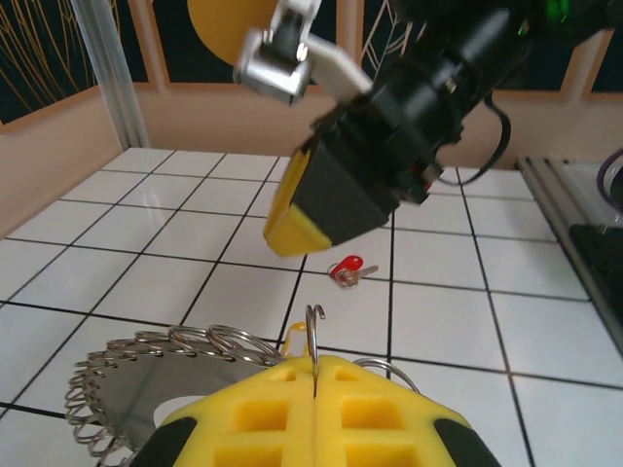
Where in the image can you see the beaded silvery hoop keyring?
(206, 341)

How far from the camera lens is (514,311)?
1.240ft

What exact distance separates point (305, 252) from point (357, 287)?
0.660ft

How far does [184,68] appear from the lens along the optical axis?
2.258ft

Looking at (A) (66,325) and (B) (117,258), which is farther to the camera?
(B) (117,258)

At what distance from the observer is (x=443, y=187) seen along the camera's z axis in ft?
1.904

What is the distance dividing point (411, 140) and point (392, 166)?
1.7 centimetres

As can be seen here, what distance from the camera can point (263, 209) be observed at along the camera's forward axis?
542 millimetres

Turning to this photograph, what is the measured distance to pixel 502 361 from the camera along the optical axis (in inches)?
13.06

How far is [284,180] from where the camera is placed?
0.254m

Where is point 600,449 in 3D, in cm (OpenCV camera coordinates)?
(20.6, 15.2, 27.1)

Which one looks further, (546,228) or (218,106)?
(218,106)

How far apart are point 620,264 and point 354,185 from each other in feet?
1.244

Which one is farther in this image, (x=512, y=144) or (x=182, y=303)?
(x=512, y=144)

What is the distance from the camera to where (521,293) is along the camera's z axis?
398 millimetres

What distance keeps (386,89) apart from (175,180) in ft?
1.634

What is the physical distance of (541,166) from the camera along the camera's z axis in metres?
0.627

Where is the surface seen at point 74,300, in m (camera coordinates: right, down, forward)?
(-0.250, 0.069, 0.406)
